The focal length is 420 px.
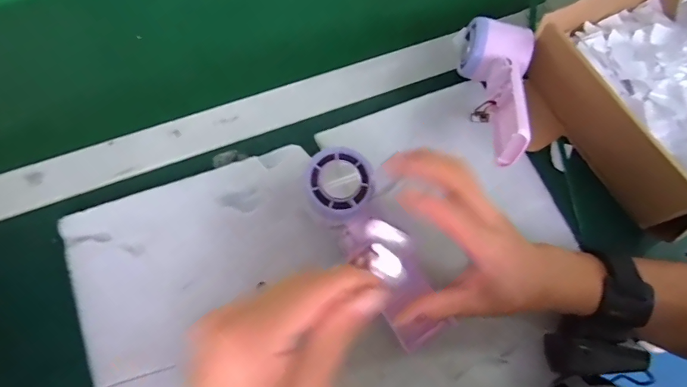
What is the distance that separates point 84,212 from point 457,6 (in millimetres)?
554

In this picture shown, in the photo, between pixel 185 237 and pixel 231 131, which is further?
pixel 231 131

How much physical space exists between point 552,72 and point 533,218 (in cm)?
13.8

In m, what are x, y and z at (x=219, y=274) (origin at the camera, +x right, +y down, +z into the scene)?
(-0.098, 0.064, 0.336)

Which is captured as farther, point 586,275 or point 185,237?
point 185,237

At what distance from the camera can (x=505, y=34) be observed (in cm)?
39.5

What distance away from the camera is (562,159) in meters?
0.41

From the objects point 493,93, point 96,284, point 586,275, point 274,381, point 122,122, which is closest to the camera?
point 274,381

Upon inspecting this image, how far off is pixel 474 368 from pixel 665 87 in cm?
32.1

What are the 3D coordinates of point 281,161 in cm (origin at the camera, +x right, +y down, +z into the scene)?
(-5.6, -2.9, 38.3)

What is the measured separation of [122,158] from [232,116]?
0.10 m

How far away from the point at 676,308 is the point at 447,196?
223mm

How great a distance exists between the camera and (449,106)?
1.335ft

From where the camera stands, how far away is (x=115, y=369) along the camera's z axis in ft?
1.04

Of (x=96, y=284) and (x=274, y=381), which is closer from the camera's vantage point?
(x=274, y=381)

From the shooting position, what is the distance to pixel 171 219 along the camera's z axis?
1.174ft

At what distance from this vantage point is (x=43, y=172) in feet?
1.22

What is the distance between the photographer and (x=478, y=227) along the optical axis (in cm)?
25.9

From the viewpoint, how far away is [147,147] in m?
0.39

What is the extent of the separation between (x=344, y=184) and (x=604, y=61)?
28.7cm

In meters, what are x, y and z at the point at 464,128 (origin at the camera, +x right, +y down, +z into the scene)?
(0.114, -0.061, 0.399)

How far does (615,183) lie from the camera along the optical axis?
39.5cm

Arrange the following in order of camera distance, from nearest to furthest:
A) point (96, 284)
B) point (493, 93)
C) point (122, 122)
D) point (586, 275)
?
point (586, 275), point (96, 284), point (493, 93), point (122, 122)
